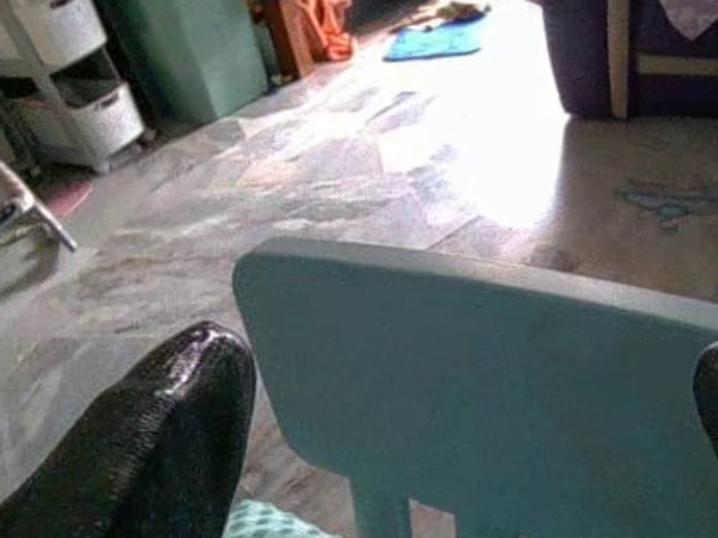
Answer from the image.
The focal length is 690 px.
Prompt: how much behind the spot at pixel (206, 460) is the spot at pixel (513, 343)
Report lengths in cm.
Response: about 30 cm

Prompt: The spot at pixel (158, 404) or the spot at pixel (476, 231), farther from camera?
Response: the spot at pixel (476, 231)

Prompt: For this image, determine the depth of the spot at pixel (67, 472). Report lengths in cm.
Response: about 7 cm

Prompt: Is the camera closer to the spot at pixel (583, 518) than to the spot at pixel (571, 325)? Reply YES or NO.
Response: NO

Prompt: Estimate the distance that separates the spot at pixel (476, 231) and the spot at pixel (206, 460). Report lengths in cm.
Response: about 156 cm

